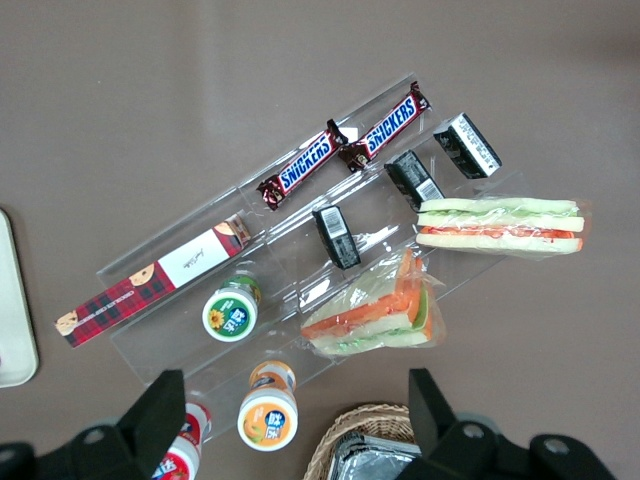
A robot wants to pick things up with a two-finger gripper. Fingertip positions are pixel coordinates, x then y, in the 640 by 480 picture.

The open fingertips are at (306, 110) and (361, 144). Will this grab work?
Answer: No

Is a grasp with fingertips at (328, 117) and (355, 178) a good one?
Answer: Yes

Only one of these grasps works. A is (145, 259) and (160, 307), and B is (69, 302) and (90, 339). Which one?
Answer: A

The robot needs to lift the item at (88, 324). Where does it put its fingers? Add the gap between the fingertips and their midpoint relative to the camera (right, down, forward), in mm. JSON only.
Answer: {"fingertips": [[144, 259], [172, 300]], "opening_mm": 61, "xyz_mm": [-205, 49, 475]}

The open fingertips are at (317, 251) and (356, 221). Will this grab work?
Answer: Yes

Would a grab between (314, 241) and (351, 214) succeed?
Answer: Yes

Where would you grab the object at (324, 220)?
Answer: [[315, 243], [355, 224]]

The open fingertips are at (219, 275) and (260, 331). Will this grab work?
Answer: Yes

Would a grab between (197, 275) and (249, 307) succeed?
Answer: No

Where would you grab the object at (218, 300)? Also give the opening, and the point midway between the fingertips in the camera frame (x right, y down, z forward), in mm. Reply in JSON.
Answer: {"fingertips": [[206, 293], [261, 324]], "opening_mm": 70, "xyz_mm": [-100, 76, 428]}

